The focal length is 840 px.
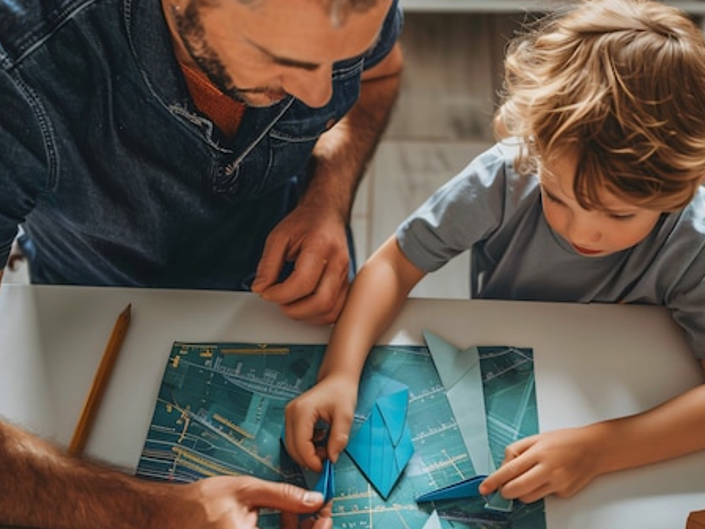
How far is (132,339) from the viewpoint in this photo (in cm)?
96

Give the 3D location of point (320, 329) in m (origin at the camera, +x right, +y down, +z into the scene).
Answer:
(-0.04, 0.08, 0.98)

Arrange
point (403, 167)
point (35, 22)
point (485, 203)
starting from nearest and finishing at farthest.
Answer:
point (35, 22) → point (485, 203) → point (403, 167)

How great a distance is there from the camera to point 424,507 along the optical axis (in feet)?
2.79

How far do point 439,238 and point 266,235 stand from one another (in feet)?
0.95

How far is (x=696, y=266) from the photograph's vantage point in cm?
95

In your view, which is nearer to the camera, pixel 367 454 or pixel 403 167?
pixel 367 454

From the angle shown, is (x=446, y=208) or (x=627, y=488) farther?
(x=446, y=208)

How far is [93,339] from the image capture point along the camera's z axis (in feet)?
3.15

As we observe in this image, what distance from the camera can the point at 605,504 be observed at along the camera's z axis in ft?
2.78

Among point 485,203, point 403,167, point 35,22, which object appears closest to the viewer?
point 35,22

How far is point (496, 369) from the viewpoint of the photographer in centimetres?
94

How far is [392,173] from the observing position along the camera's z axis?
1973mm

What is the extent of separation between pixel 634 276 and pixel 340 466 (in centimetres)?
44

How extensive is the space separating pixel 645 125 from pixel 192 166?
505mm

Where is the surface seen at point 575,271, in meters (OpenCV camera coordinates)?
(0.29, 0.01, 1.08)

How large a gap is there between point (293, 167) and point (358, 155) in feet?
0.48

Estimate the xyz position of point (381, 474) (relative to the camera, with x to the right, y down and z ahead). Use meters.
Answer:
(0.03, 0.22, 0.87)

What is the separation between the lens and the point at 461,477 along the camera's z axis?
0.86 metres

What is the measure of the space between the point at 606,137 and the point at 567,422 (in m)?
0.31

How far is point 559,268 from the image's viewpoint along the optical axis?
108 centimetres

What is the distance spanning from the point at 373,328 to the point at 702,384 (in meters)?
0.37

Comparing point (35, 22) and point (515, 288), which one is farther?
point (515, 288)
